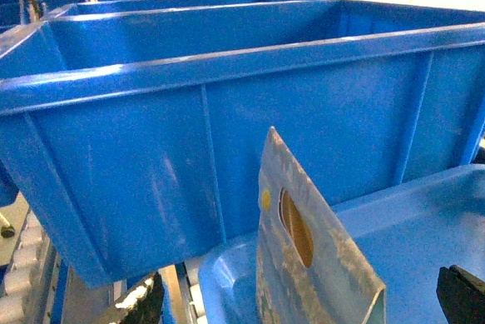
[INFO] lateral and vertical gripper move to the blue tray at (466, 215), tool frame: right 19.6 cm / down 11.9 cm
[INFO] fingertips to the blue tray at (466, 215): 32.0 cm
